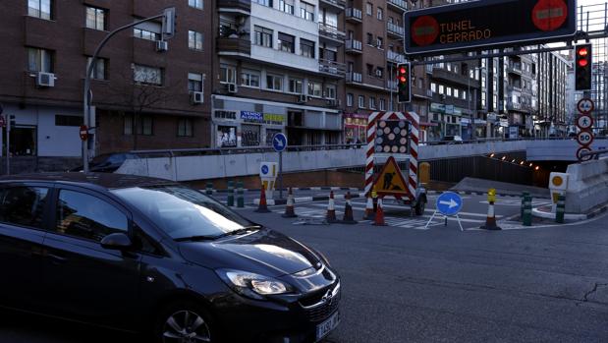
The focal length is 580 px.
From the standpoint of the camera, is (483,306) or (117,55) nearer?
(483,306)

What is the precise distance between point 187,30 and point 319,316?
36.0 metres

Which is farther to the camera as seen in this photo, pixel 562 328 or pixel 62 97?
pixel 62 97

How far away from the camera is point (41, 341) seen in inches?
200

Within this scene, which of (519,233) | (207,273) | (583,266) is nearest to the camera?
(207,273)

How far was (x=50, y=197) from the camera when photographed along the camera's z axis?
525cm

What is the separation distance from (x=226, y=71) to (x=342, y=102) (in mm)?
15276

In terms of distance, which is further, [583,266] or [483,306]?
[583,266]

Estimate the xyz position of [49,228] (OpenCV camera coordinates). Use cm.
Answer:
(-225, 50, 512)

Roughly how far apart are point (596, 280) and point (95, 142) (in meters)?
29.5

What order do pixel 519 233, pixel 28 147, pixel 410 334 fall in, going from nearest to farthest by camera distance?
pixel 410 334 → pixel 519 233 → pixel 28 147

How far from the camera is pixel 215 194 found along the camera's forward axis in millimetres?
23250

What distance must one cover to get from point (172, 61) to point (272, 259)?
34397 mm

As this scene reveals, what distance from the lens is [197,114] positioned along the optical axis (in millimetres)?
38531

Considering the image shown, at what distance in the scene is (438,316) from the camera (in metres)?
6.02

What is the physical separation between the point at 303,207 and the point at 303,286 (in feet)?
44.4

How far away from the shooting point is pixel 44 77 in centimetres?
2975

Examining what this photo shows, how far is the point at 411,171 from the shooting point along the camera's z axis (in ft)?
51.5

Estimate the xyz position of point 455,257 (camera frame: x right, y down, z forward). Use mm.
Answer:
(2544, 1437, 9742)

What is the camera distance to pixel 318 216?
1561 cm

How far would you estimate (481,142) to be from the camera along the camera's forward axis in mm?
45719

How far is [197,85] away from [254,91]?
498 centimetres

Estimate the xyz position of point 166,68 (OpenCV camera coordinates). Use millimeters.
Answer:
(-8716, -6537, 36719)
